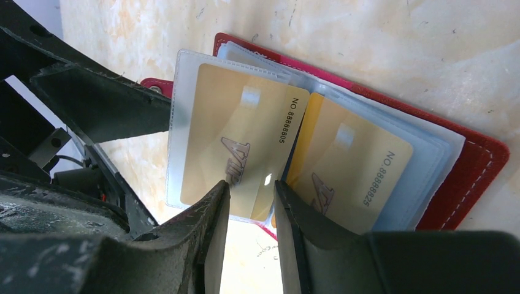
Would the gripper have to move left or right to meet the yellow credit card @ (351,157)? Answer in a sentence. With respect to the fingers, the yellow credit card @ (351,157) is located on the right.
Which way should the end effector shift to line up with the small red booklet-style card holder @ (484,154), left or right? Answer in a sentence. Horizontally, the small red booklet-style card holder is offset from the gripper to the right.
